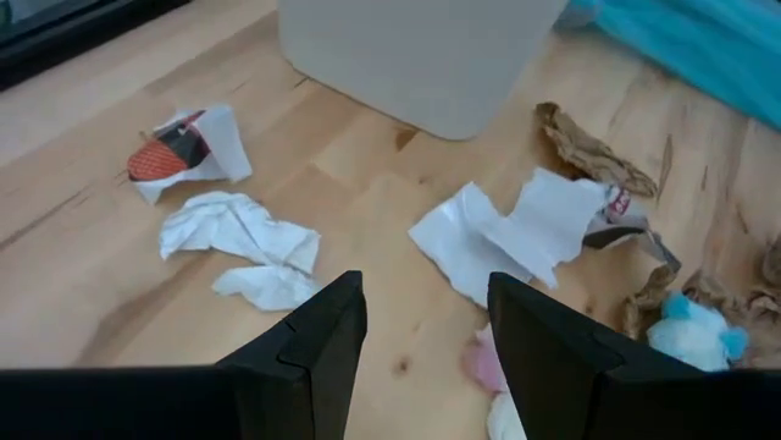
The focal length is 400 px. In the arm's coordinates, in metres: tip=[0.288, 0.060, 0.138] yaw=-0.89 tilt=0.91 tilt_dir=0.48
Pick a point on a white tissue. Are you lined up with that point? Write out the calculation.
White tissue: at (275, 286)
Spot straight below the gripper: (351, 380)
Offset right in the image ≈ -0.050 m
Offset up in the image ≈ 0.047 m
Image right, in the arm's axes = (cos(yaw), sin(yaw)) = (cos(-0.89), sin(-0.89)) = (0.629, -0.777)
Image up, in the arm's axes = (-sin(yaw), cos(yaw)) = (0.777, 0.629)
Move = offset right · image right + offset up · image up = -0.050 · (0.629, -0.777) + 0.047 · (0.777, 0.629) = (0.005, 0.068) m
Goal = tip + move = (0.288, 0.060) + (0.005, 0.068) = (0.293, 0.128) m
Length of the move = √(0.005² + 0.068²) = 0.068 m
Lined up (within 0.02 m)? 0.068 ≥ 0.02, so no
